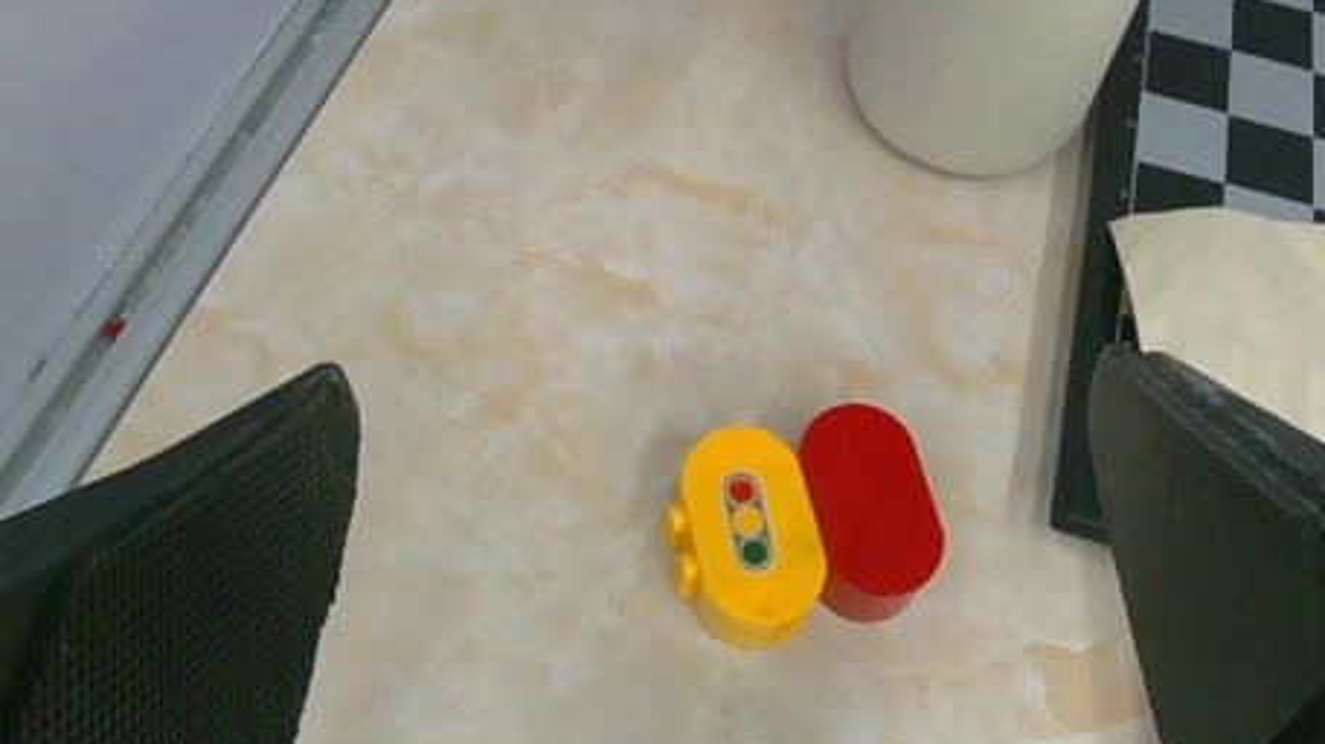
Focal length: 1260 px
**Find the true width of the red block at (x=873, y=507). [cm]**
Roughly 3.8 cm.

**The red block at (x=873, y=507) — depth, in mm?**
Depth: 391 mm.

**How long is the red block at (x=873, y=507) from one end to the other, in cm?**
It's about 6.6 cm long.

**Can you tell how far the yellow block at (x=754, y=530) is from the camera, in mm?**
Approximately 383 mm.

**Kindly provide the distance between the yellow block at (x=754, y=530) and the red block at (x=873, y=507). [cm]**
My estimate is 3.8 cm.

